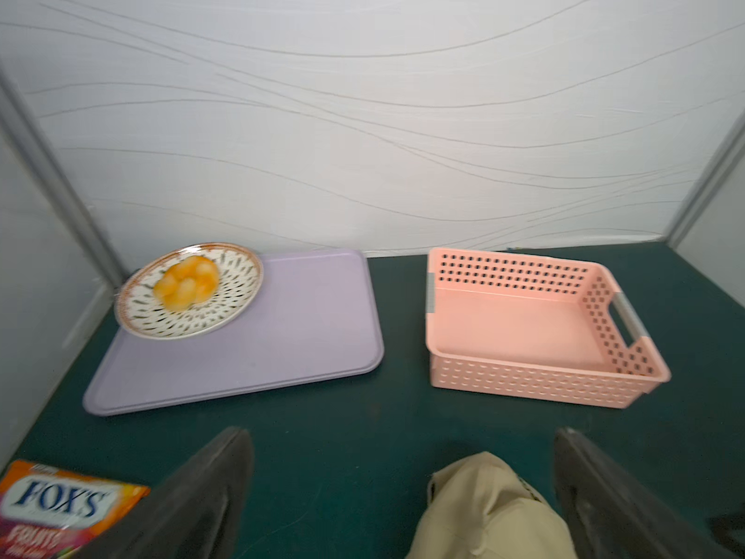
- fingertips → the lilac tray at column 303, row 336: 41.7 cm
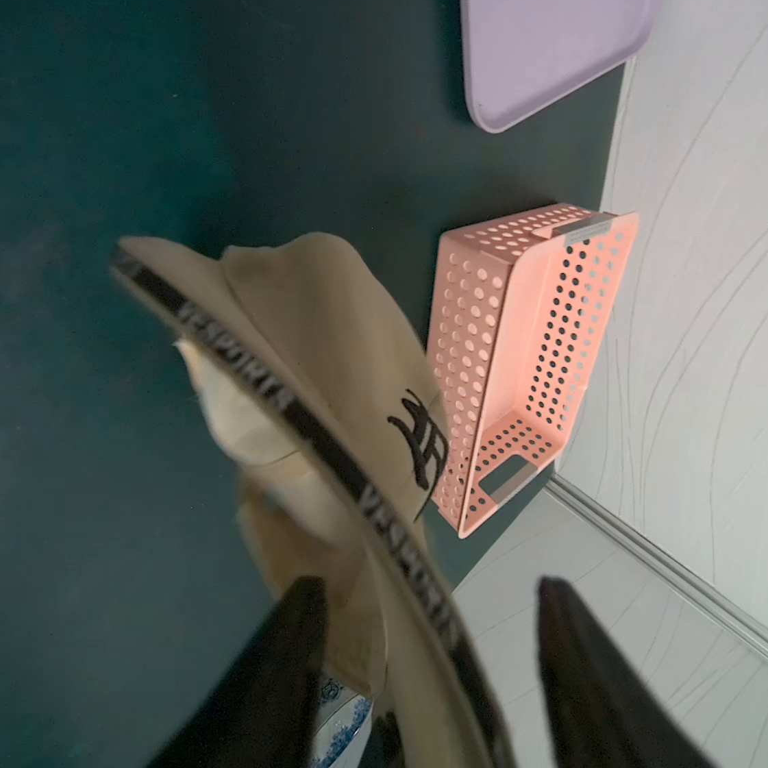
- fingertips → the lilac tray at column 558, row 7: 40.9 cm
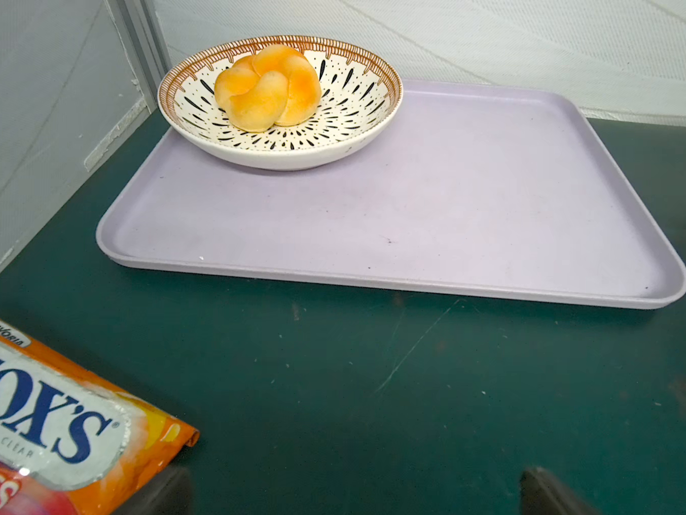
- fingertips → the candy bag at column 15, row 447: 14.1 cm
